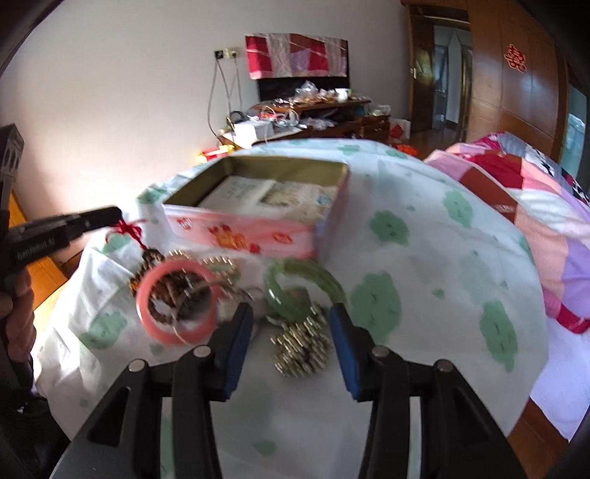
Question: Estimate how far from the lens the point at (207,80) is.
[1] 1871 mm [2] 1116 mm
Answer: 2

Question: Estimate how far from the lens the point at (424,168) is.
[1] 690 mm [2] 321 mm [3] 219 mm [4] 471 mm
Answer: 2

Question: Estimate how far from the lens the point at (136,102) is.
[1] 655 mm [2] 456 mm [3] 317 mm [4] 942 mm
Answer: 4

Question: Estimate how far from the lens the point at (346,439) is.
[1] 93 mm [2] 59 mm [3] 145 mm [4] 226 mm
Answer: 1

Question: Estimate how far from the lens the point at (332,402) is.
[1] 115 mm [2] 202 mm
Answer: 1

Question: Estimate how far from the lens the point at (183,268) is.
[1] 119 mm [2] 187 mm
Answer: 2

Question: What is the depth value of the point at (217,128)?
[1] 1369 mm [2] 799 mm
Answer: 1

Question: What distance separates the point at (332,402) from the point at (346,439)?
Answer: 28 mm

